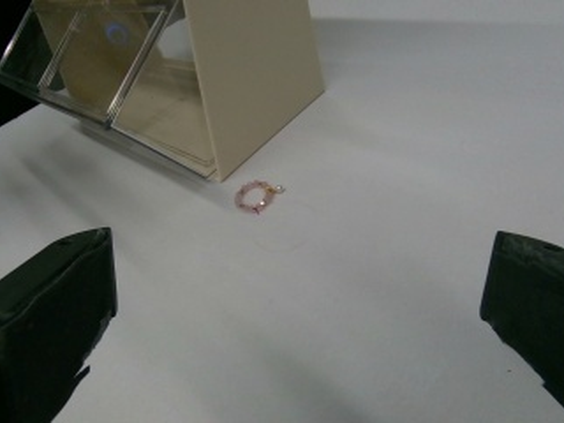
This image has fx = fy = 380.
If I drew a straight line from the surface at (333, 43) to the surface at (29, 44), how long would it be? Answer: 296 mm
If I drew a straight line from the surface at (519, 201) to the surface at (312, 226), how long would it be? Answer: 108 mm
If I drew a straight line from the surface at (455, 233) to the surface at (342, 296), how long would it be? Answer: 67 mm
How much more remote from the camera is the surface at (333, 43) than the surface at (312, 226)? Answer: 164 mm
